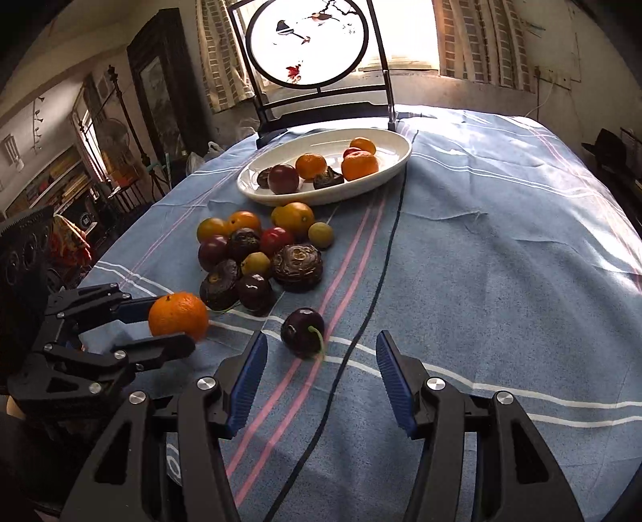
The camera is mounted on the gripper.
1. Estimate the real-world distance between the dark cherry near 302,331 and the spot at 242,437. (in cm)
7.4 cm
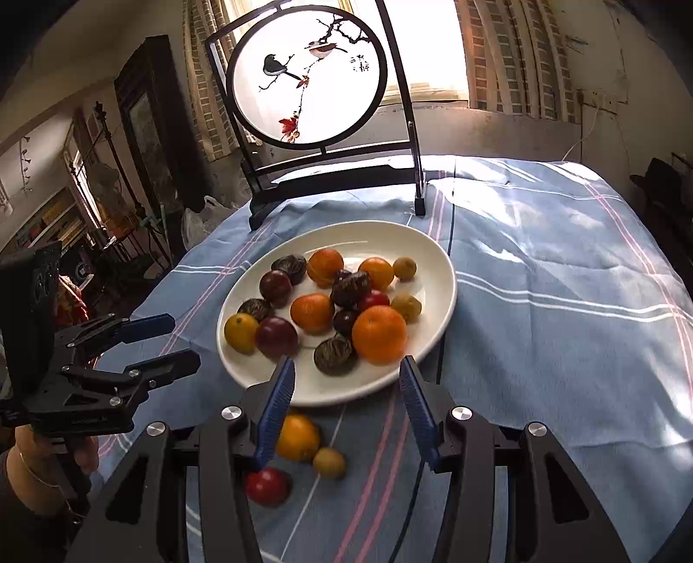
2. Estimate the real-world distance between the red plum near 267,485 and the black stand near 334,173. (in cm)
49.7 cm
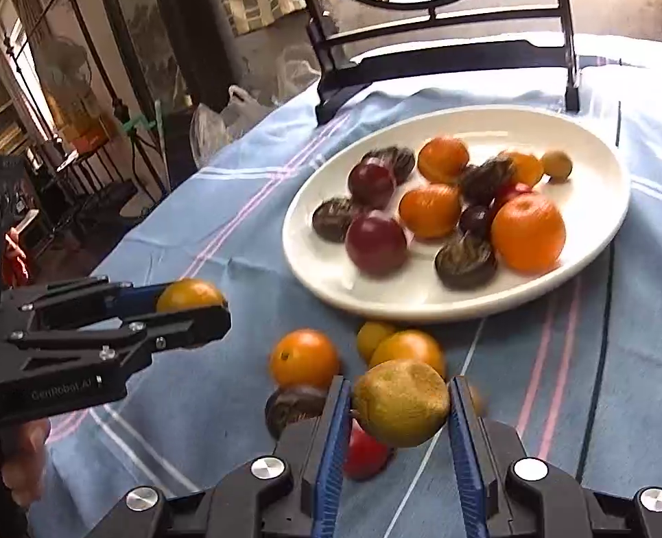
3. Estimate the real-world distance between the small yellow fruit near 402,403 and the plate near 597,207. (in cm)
21.5 cm
